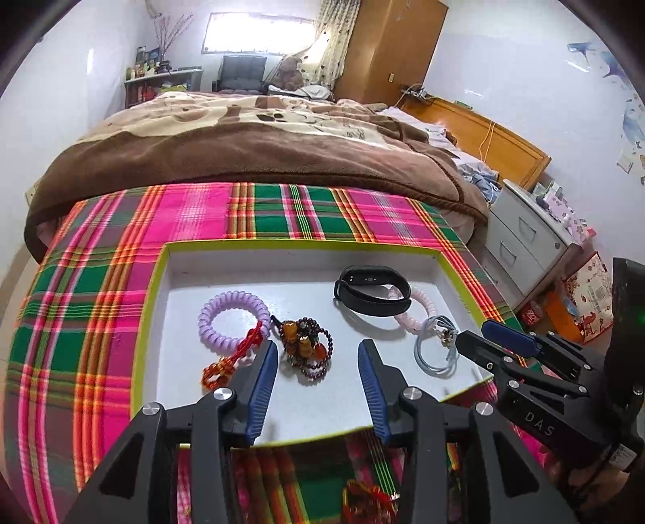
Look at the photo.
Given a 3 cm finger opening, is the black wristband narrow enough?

No

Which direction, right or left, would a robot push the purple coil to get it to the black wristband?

Right

